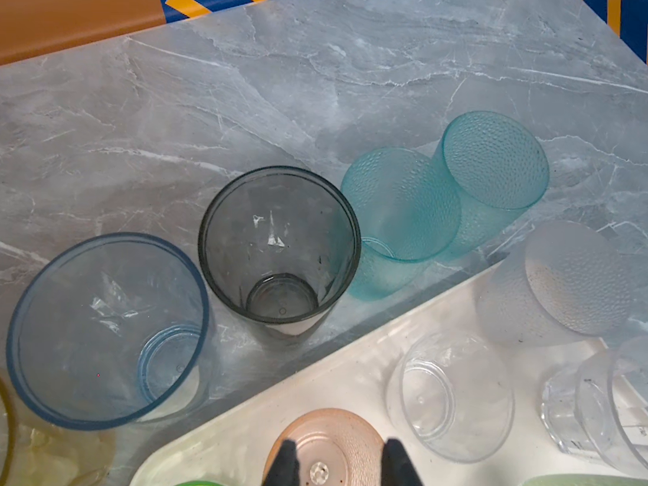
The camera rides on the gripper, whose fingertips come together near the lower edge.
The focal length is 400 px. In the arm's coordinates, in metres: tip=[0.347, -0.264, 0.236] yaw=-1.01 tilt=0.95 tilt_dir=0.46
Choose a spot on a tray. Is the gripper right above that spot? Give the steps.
Tray: at (220, 453)
Spot straight below the gripper: (296, 459)
Error right in the picture: about -0.054 m
Error up in the picture: about 0.004 m
Picture right, in the arm's axes = (cos(yaw), sin(yaw)) = (cos(-1.01), sin(-1.01)) = (0.532, -0.847)
Picture up, in the arm's axes = (-sin(yaw), cos(yaw)) = (0.847, 0.532)
Move = error right * picture right + error up * picture up = -0.054 * (0.532, -0.847) + 0.004 * (0.847, 0.532) = (-0.025, 0.048) m
Goal = tip + move = (0.347, -0.264) + (-0.025, 0.048) = (0.322, -0.216) m
Length of the move = sqrt((-0.025)^2 + 0.048^2) = 0.054 m
Lined up (within 0.02 m)? 0.054 >= 0.02, so no
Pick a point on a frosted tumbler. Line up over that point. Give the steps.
Frosted tumbler: at (491, 156)
Spot straight below the gripper: (296, 459)
Error right in the picture: about 0.124 m
Error up in the picture: about 0.177 m
Picture right, in the arm's axes = (cos(yaw), sin(yaw)) = (cos(-1.01), sin(-1.01)) = (0.532, -0.847)
Picture up, in the arm's axes = (-sin(yaw), cos(yaw)) = (0.847, 0.532)
Move = error right * picture right + error up * picture up = 0.124 * (0.532, -0.847) + 0.177 * (0.847, 0.532) = (0.216, -0.011) m
Goal = tip + move = (0.347, -0.264) + (0.216, -0.011) = (0.563, -0.275) m
Length of the move = sqrt(0.216^2 + (-0.011)^2) = 0.216 m
Lined up to begin with (within 0.02 m)? 0.216 >= 0.02, so no
